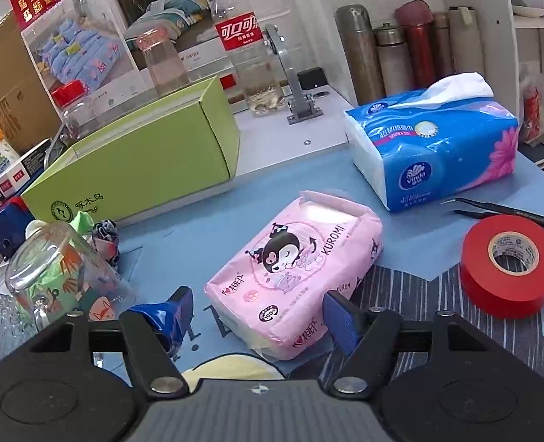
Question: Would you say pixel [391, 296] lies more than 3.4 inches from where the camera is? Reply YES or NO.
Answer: YES

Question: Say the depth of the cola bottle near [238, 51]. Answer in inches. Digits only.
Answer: 15.3

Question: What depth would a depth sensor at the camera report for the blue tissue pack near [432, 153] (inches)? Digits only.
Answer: 7.3

